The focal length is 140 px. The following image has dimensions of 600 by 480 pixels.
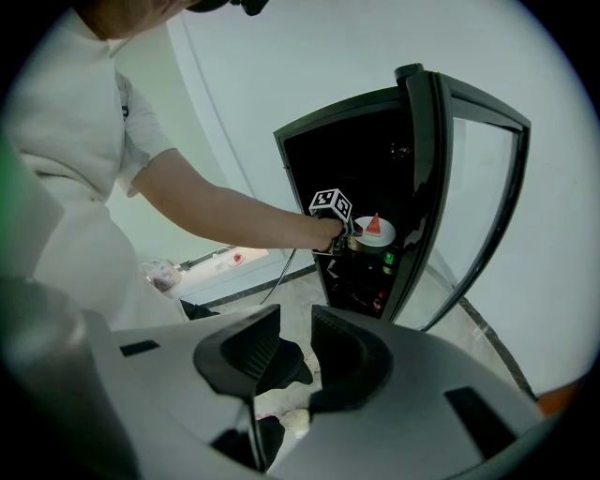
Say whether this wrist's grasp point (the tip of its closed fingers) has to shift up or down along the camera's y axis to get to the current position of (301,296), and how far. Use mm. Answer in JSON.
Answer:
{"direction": "down", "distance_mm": 436}

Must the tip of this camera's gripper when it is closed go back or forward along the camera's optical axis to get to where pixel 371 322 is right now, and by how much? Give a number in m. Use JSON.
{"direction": "back", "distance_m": 0.037}

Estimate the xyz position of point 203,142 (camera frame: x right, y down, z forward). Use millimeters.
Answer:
(-591, -588, 669)

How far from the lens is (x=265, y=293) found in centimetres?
125.9

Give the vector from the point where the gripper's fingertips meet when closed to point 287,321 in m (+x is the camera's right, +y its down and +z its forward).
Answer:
(-0.094, 0.584, 0.894)

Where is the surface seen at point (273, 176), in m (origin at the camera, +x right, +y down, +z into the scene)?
(-0.163, -0.374, 0.804)

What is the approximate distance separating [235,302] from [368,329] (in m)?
1.523

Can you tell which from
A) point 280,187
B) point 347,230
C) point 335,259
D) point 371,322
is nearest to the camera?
point 371,322

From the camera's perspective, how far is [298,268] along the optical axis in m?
1.235

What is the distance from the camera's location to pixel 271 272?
1.188 metres

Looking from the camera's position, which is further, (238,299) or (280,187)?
(238,299)

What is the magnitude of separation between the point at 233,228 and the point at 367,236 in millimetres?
423

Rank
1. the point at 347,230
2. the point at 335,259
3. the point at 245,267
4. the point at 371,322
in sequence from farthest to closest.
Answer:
the point at 245,267 → the point at 335,259 → the point at 347,230 → the point at 371,322

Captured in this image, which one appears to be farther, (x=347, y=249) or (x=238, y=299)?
(x=238, y=299)

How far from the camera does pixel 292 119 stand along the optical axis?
25.30 inches

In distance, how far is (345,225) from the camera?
345 millimetres

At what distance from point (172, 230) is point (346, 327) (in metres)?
1.382

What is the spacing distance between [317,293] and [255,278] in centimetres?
55.3

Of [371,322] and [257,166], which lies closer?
[371,322]

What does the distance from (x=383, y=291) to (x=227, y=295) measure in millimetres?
1353

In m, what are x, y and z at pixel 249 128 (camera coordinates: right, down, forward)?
(-0.271, -0.589, 0.623)

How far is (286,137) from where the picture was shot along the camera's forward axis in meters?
0.339

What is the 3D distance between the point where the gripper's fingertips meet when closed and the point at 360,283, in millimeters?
730

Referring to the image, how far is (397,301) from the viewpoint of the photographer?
29.3cm

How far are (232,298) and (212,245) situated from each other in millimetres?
574

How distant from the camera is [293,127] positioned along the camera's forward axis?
0.297m

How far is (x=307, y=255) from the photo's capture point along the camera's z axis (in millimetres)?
1169
